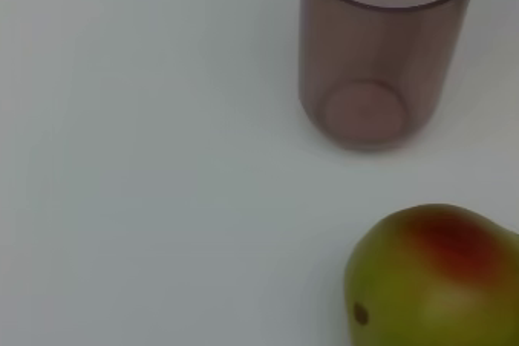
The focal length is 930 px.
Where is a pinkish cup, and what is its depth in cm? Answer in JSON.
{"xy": [386, 13], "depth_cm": 29.7}
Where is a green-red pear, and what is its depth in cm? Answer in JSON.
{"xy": [455, 297], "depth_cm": 27.6}
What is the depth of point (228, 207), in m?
0.360
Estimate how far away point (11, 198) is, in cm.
36.4
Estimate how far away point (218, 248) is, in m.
0.350
